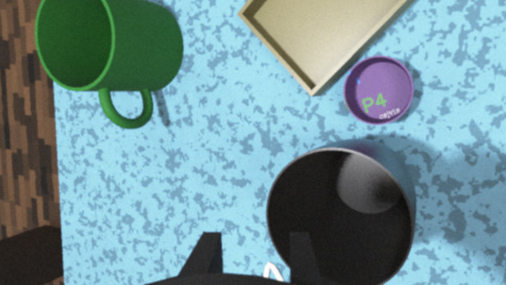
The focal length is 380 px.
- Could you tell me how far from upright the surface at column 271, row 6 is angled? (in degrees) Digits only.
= 90
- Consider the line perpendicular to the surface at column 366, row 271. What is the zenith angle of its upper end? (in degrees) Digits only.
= 89
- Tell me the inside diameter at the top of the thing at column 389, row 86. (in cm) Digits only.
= 4.9
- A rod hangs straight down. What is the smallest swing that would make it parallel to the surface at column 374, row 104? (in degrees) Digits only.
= 90
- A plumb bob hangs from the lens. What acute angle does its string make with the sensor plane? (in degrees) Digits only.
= 63
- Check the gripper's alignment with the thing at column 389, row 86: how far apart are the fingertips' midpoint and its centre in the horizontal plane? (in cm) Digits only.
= 5.5
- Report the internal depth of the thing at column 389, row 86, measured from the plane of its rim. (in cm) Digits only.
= 2.6
